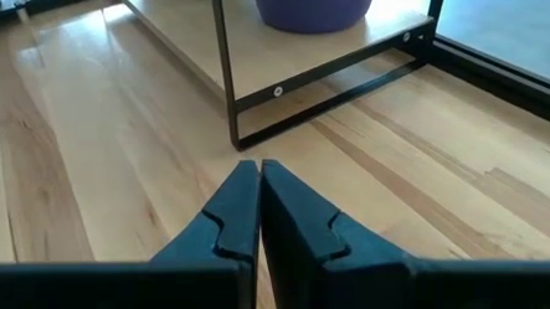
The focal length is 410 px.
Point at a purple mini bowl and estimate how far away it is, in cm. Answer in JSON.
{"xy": [303, 9], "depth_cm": 31.5}
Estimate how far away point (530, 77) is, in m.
0.31
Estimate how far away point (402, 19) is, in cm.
33.6
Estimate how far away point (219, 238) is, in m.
0.06
